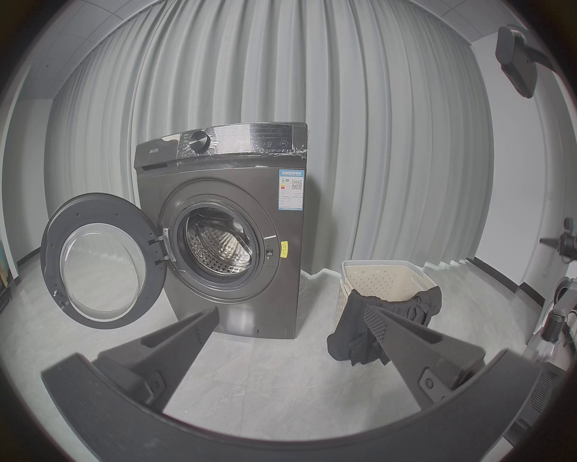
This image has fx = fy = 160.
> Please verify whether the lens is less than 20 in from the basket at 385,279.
Nope
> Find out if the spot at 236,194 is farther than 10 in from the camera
Yep
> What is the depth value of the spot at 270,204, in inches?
16.9 in
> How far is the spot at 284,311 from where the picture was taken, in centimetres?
56.1 cm
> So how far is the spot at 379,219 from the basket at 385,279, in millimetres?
472 mm
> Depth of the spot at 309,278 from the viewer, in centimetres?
111.4 cm
